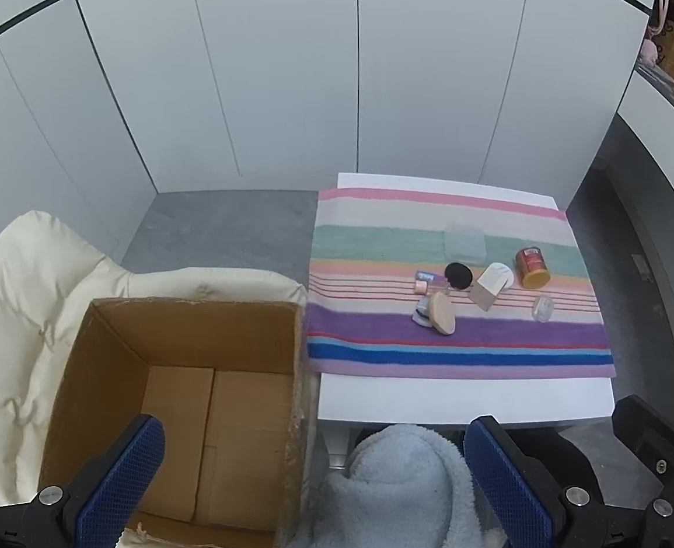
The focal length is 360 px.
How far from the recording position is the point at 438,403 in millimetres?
498

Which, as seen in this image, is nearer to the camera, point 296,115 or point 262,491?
point 262,491

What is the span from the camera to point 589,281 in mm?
629

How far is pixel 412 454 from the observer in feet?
1.175

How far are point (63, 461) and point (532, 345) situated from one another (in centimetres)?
73.8

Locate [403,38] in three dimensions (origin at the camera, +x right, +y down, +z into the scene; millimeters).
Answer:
(201, -690, 868)

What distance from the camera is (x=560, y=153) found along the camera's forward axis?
3.549 feet

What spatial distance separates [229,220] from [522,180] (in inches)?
44.83

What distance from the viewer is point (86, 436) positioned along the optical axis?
366 mm

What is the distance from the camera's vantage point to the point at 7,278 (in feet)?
1.269

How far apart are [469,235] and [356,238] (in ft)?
0.713

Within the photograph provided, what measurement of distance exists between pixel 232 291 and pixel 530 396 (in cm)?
50.9

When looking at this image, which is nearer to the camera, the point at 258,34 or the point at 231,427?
the point at 231,427

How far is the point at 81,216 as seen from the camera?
983 mm

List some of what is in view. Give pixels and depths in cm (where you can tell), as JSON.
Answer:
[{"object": "cream chair", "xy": [1, 331]}, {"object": "light blue fleece blanket", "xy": [392, 541], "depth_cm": 28.8}, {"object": "open empty cardboard box", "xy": [194, 407], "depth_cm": 51.8}]

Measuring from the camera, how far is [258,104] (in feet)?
3.605

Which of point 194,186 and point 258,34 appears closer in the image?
point 258,34

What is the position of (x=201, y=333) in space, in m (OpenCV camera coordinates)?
(-0.183, 0.078, 0.457)
